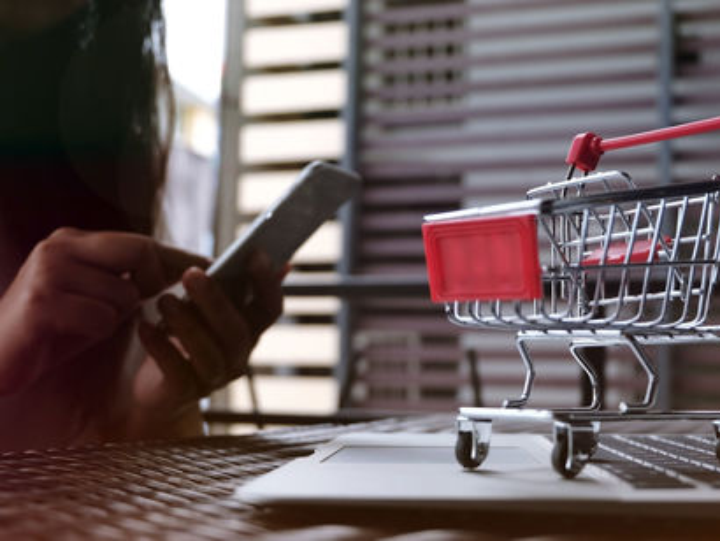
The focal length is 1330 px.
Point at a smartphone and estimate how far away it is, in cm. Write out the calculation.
Pixel: (278, 229)
Edges: (153, 324), (350, 171)
Size in pixels = √((350 - 153)² + (324 - 171)²) = 249 px
Actual size ≈ 12.4 cm
Distance from the camera = focal length · actual size / size in pixels = 1330 · 12.4 / 249 = 66.2 cm
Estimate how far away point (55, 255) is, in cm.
61.8
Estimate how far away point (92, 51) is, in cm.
71.9
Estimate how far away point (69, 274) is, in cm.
62.0
